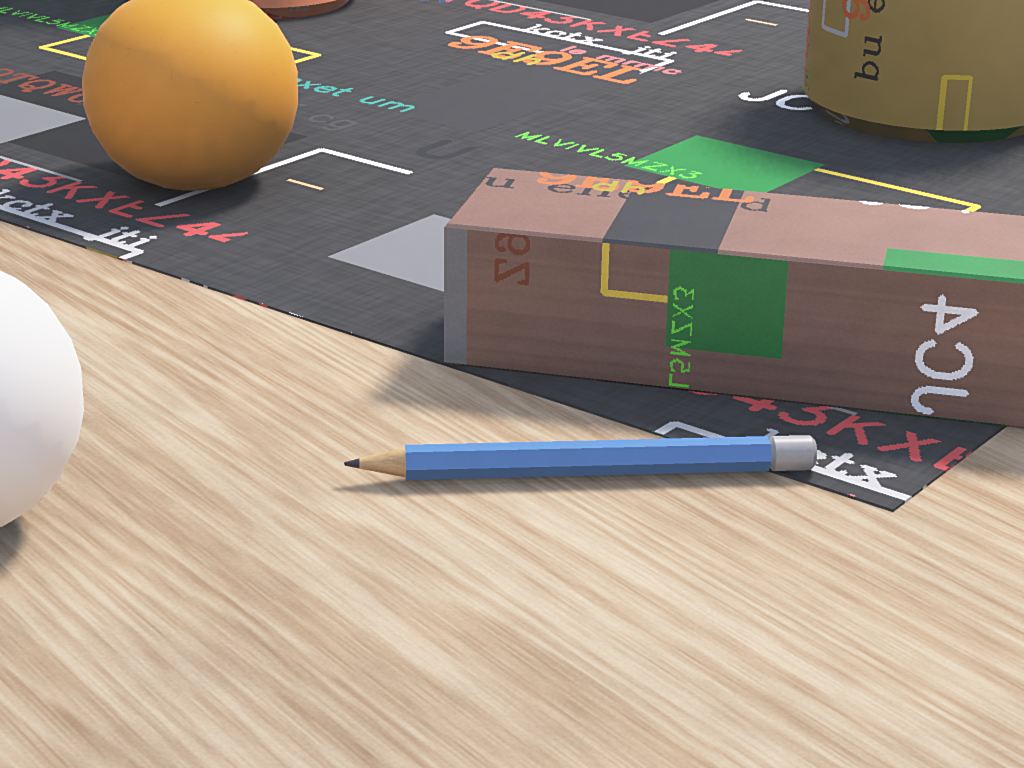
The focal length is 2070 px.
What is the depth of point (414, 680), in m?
0.374
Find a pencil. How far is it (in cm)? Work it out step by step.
Location: (594, 457)
Opposite edges: (344, 463), (816, 452)
Apparent size = √((816 - 344)² + (463 - 452)²) = 472 px
True size ≈ 10.2 cm
Depth = focal length · true size / apparent size = 2070 · 10.2 / 472 = 44.7 cm
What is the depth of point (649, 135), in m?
0.679
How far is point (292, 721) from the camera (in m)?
0.361
